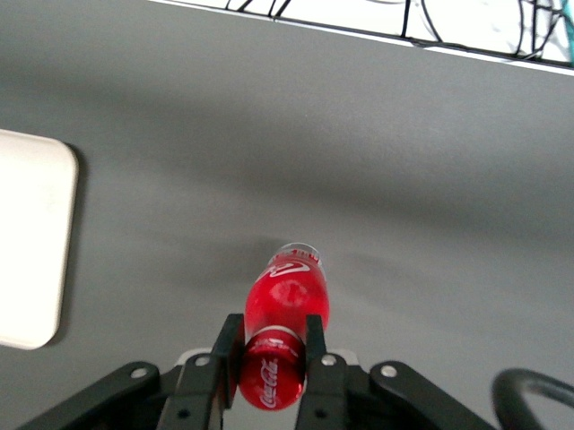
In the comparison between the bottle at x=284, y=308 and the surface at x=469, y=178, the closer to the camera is the bottle at x=284, y=308.
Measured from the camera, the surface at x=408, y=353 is 41.7 centimeters away.
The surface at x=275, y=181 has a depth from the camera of 40.9 centimeters.
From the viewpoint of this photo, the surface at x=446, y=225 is 40.3 centimeters away.
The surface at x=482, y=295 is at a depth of 40.7 centimeters.
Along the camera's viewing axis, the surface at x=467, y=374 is 41.5 centimeters out.
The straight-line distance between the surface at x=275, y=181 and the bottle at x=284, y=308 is 25.4 centimeters.
